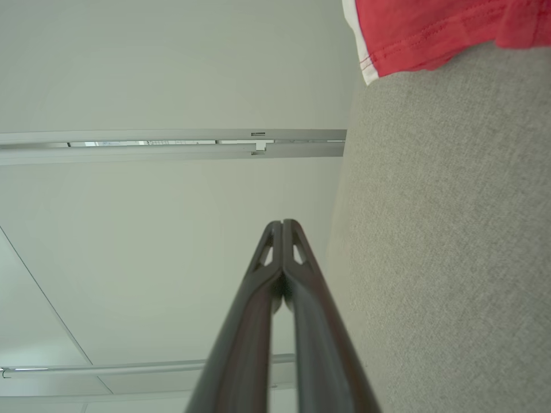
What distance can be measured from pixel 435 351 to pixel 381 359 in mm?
95

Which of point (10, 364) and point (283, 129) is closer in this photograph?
point (283, 129)

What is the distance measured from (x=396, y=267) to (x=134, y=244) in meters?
0.792

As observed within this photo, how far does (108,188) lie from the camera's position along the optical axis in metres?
0.733

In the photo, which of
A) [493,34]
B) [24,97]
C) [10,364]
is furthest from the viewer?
[10,364]

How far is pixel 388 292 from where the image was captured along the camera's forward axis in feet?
0.855

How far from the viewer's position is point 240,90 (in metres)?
0.625

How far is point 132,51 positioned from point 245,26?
0.800ft

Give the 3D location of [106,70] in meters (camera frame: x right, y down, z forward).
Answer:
(-0.364, -0.293, 0.587)

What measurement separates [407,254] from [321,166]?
0.523 m

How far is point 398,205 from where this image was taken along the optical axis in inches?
9.42

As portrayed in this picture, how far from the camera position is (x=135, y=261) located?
866 mm

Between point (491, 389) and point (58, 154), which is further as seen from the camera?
point (58, 154)

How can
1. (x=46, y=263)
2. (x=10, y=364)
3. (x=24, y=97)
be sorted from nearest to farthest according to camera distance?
1. (x=24, y=97)
2. (x=46, y=263)
3. (x=10, y=364)

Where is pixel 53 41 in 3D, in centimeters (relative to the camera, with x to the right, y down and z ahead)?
(-46.1, -34.4, 55.2)

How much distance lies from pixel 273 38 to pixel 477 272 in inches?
22.72

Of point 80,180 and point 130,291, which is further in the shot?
point 130,291

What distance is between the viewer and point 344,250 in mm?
383

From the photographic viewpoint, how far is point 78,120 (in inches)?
25.17

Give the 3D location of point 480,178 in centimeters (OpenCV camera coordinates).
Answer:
(11.5, -1.6, 15.6)

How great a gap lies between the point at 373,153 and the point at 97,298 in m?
1.042

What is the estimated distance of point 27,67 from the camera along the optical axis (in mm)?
575

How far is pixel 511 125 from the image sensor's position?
13.7cm
